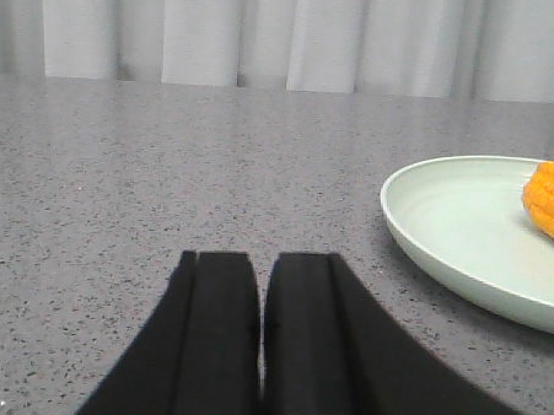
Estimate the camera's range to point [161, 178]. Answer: ~43.1 cm
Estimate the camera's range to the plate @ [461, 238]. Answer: ~35.7 cm
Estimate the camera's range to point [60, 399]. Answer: ~23.0 cm
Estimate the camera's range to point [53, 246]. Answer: ~33.4 cm
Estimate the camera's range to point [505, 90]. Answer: ~71.0 cm
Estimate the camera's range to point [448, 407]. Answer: ~7.1 cm
